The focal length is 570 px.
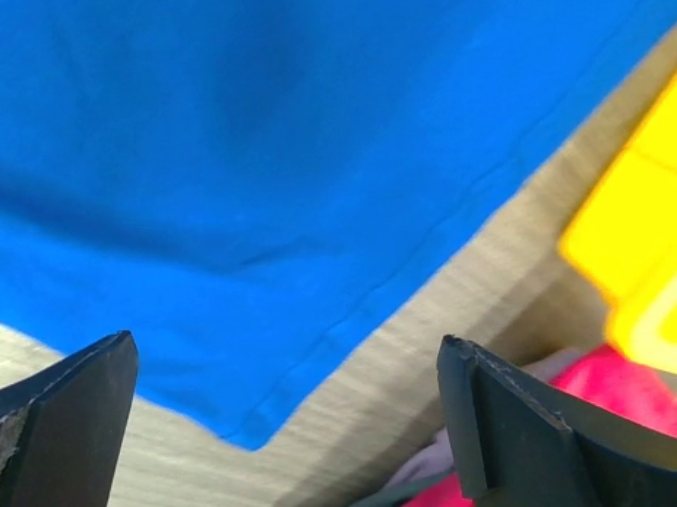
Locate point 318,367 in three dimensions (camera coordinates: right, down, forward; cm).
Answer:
(-0.9, 4.8, 24.1)

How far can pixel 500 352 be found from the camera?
0.28 metres

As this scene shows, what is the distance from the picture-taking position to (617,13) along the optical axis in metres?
0.21

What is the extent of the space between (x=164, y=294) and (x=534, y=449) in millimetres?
142

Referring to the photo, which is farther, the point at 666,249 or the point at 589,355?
the point at 589,355

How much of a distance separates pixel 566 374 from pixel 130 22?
0.20 meters

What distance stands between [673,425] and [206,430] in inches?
8.03

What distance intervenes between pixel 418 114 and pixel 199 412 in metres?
0.14

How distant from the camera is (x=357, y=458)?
28.8 cm

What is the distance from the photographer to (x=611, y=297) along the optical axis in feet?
0.75

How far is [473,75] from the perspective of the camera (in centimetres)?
19.9

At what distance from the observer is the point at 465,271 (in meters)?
0.25

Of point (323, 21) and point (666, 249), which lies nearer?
point (323, 21)

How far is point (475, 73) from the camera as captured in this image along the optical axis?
199 mm

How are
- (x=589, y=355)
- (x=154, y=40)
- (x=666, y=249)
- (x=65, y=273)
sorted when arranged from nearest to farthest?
(x=154, y=40) → (x=65, y=273) → (x=666, y=249) → (x=589, y=355)

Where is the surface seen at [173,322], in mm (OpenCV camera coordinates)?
(-61, 25, 208)

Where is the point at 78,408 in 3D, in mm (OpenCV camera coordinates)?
(-50, 30, 106)

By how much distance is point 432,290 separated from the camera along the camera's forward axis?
247 mm

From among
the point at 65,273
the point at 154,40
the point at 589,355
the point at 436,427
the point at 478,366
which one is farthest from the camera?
the point at 436,427

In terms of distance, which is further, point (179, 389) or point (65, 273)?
point (179, 389)

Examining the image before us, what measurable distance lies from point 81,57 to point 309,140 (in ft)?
0.24

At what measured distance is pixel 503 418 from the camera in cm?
11.1
